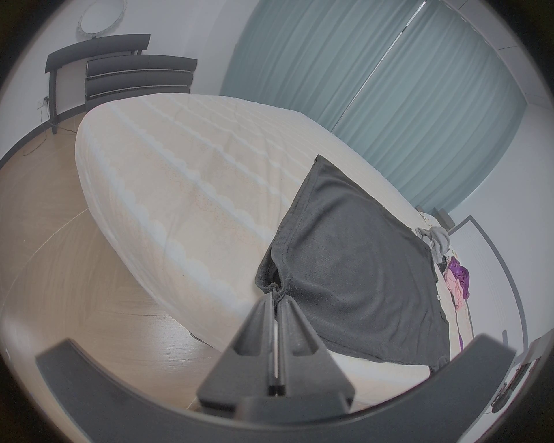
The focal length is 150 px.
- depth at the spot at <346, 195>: 312 mm
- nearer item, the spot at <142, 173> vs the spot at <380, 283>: The spot at <142, 173>
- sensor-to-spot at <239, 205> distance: 175 mm
